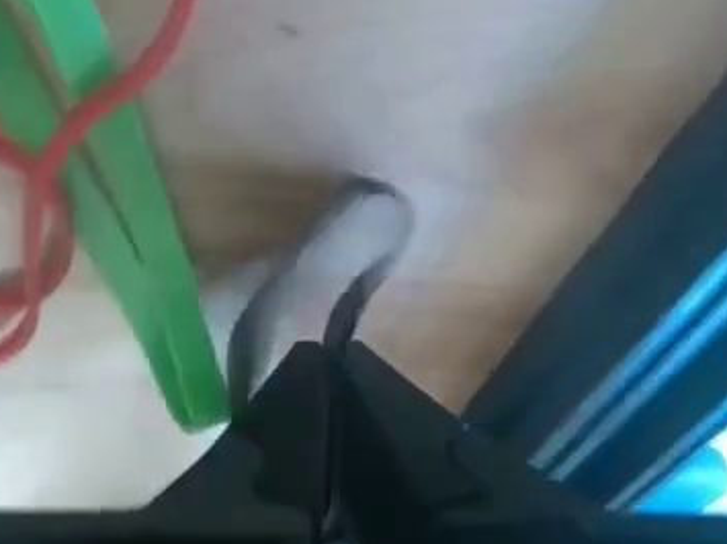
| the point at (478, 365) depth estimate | 16cm |
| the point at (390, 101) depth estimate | 9cm |
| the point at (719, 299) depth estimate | 14cm |
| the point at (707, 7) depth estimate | 11cm |
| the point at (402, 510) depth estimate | 7cm |
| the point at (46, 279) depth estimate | 9cm |
